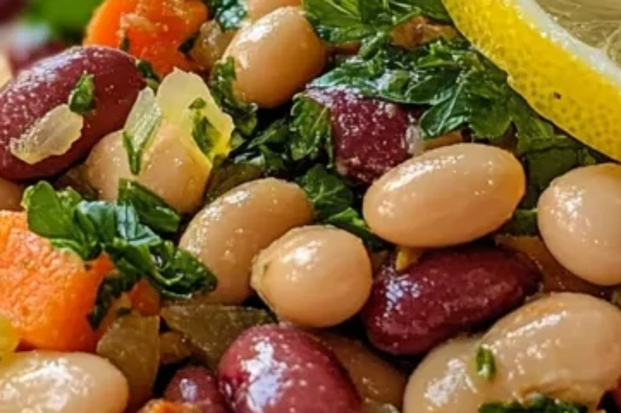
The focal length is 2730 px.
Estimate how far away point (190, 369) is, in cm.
23.8
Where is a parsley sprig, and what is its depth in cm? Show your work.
Pixel: (119, 240)
Opposite edges: (23, 193), (215, 286)
Size in pixels = √((215 - 23)² + (286 - 193)²) = 213 px
Physical size ≈ 1.8 cm
Depth = focal length · physical size / size in pixels = 2730 · 1.8 / 213 = 23.1 cm
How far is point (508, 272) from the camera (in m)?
0.232
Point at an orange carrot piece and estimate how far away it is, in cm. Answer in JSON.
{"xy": [31, 284], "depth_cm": 23.6}
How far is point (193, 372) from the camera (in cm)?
23.7
